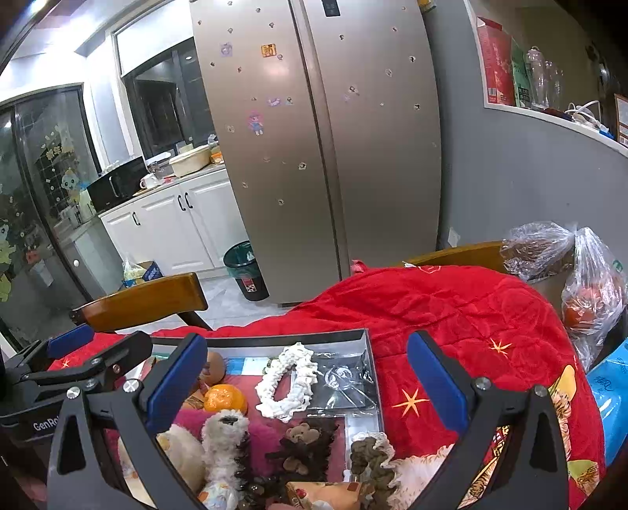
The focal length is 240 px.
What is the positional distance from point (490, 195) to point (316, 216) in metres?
0.719

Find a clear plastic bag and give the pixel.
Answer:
(345, 383)

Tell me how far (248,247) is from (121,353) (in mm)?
1424

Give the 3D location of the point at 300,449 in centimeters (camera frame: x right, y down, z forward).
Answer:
(-0.5, 13.0, 13.0)

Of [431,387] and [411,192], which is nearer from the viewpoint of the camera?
[431,387]

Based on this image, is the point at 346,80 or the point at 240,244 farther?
the point at 240,244

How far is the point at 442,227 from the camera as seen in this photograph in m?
1.067

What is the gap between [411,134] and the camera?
794 millimetres

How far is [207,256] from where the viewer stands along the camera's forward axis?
1.644 metres

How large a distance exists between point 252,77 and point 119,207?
1401mm

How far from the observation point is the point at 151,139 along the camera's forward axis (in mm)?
1534

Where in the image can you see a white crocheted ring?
(288, 383)

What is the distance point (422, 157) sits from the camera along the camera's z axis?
2.775ft

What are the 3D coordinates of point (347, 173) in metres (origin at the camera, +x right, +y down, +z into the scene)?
(0.159, -0.350, 0.905)

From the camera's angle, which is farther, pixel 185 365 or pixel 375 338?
pixel 375 338

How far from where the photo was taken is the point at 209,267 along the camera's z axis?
5.586 feet

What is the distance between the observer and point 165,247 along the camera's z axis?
1.579 m

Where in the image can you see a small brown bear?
(302, 436)

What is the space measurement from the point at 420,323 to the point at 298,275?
1003 mm

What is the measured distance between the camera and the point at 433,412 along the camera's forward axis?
160 millimetres
